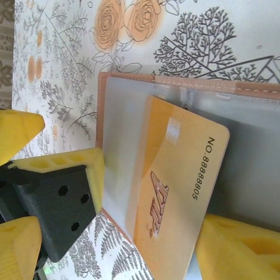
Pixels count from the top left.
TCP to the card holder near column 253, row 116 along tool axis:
0.007 m.
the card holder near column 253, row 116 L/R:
Right.
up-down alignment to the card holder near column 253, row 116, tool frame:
0.045 m up.
